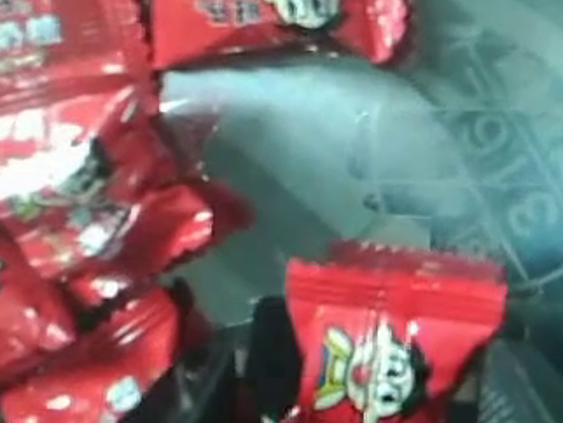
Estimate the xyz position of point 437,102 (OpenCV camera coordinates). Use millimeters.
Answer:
(24, -17, 131)

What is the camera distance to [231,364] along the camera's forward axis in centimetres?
11.0

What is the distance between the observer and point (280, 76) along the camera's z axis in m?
0.136

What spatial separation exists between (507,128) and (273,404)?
0.053m

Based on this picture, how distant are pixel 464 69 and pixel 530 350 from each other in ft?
0.144

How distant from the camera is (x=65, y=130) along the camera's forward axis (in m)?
0.123

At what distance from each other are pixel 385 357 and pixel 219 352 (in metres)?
0.021

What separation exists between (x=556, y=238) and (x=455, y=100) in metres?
0.026

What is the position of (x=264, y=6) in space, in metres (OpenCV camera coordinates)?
(-0.002, -0.029, 0.122)

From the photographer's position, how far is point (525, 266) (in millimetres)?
129

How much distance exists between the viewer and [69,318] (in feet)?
0.428

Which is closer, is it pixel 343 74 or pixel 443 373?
pixel 443 373

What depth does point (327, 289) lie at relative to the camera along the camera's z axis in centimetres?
11.4

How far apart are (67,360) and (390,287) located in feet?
0.171

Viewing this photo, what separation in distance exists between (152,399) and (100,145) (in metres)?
0.040

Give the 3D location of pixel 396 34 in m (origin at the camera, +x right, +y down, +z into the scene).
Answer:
(0.016, -0.026, 0.122)

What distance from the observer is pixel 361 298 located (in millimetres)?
113

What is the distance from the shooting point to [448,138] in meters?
0.131

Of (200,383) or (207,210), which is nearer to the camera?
(200,383)

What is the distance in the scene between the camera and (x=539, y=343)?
0.128m
